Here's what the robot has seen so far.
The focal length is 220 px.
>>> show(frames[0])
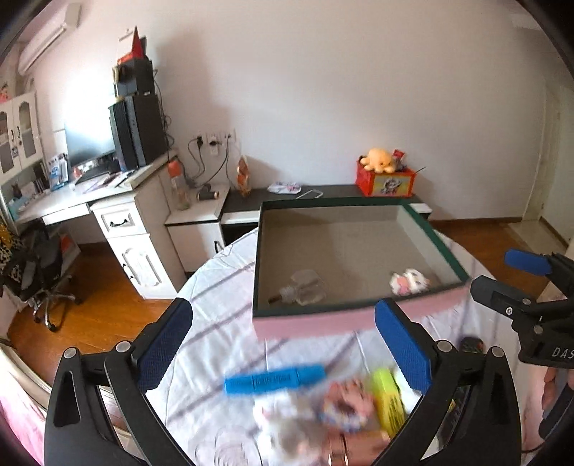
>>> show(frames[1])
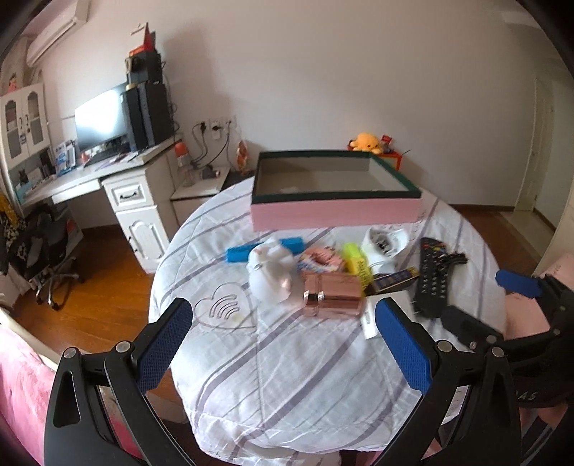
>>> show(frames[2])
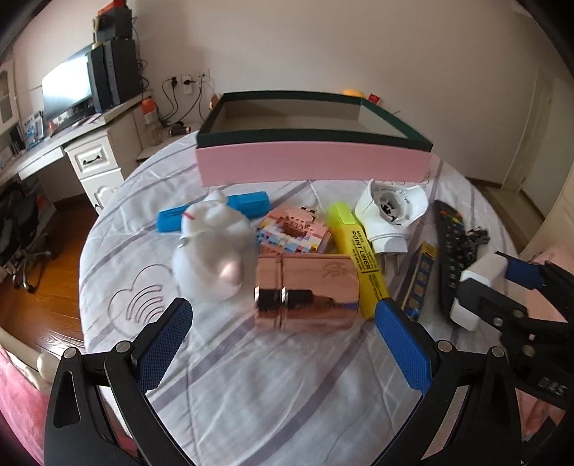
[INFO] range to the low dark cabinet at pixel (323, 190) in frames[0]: 127.9cm
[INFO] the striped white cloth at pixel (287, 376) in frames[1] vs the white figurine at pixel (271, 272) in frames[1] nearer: the striped white cloth
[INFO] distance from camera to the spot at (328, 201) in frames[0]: 39.7cm
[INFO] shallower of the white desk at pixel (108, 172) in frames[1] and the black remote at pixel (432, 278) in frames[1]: the black remote
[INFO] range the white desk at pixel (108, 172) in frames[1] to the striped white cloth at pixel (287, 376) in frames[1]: 116.6cm
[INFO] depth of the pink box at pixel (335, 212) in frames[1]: 32.4cm
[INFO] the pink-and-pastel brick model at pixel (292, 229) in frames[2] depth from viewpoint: 15.6cm
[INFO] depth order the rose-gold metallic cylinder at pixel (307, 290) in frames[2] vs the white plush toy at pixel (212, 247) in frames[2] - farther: the white plush toy
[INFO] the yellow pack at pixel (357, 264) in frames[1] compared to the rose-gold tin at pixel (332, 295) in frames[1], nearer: the rose-gold tin
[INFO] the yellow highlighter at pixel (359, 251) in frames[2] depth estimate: 15.5cm
